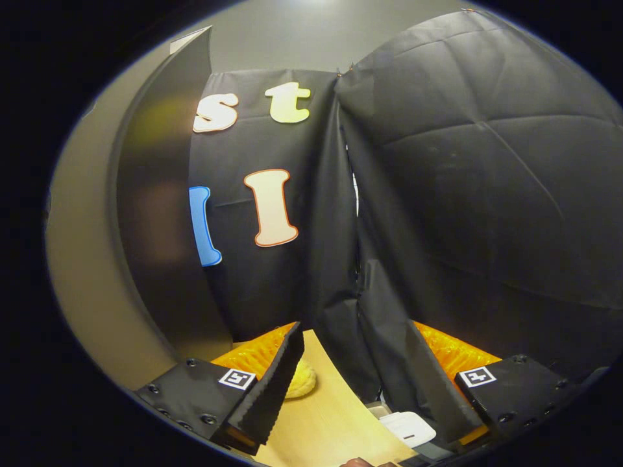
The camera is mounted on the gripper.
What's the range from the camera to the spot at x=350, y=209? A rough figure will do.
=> Roughly 81 centimetres.
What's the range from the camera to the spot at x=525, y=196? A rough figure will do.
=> Roughly 21 centimetres.
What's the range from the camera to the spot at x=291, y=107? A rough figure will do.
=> Roughly 74 centimetres.
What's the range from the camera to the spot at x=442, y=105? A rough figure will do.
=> Roughly 32 centimetres.
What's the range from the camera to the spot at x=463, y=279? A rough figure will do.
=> Roughly 38 centimetres.
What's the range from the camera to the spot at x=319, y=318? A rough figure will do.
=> Roughly 87 centimetres.
